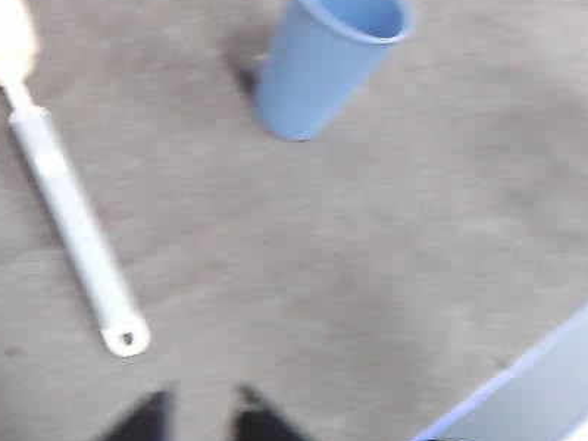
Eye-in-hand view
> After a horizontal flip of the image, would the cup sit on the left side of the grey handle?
yes
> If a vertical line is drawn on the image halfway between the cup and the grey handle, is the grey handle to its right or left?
left
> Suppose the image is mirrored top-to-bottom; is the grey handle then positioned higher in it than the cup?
yes
